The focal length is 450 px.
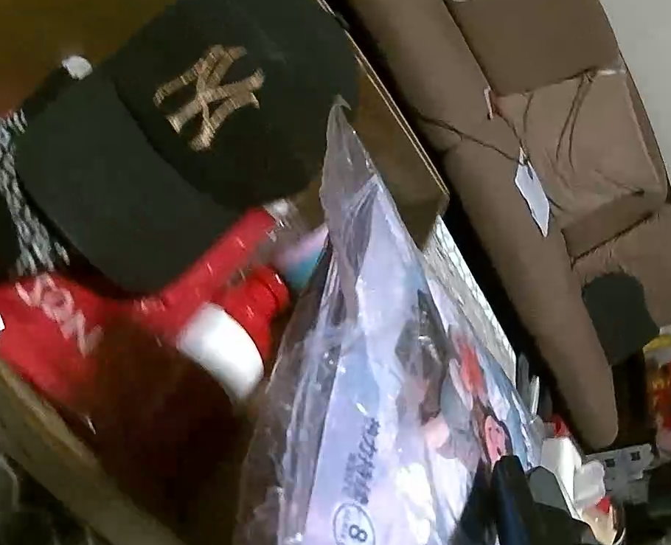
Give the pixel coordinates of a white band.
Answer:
[230, 335]

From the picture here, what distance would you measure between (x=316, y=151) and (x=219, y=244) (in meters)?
0.08

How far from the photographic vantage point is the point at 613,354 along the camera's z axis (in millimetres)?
1590

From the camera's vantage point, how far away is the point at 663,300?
4.871 feet

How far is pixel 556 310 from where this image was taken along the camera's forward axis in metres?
1.22

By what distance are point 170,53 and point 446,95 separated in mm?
990

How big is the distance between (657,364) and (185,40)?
8.029 ft

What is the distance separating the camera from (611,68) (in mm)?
1263

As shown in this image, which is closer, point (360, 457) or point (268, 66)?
point (360, 457)

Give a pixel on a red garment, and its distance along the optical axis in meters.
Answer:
[66, 335], 0.192 meters

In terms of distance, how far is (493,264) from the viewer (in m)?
1.17

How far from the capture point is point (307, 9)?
0.783 ft

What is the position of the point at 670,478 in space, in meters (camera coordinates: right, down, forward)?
(1.916, 1.145, 1.907)

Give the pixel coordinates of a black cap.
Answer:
(192, 129)

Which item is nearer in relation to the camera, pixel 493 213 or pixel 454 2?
pixel 493 213

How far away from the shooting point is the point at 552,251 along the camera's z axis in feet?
4.22

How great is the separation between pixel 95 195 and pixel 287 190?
13.2 centimetres

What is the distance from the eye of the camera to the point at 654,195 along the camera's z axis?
1446 mm

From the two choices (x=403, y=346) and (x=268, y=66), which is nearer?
(x=403, y=346)

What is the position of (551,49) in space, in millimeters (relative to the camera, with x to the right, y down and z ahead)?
(680, -809, 1320)
